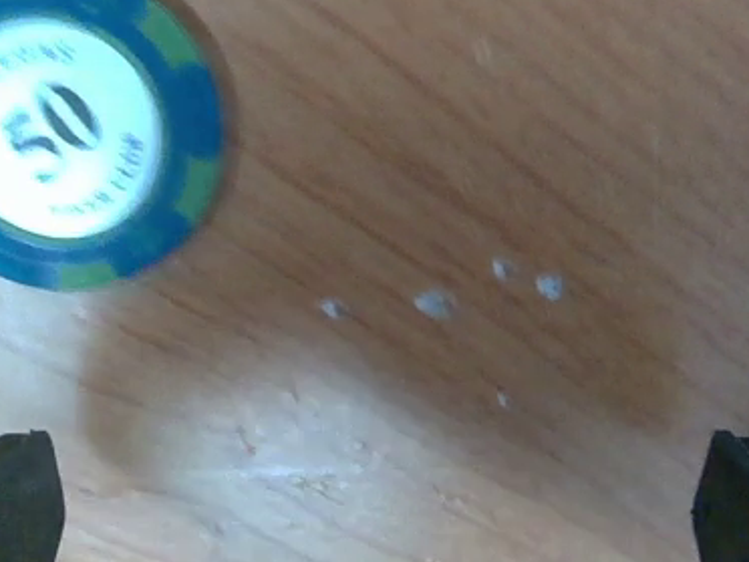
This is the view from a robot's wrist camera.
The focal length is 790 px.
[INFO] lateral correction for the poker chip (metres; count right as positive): -0.039
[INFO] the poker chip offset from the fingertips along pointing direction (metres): 0.017
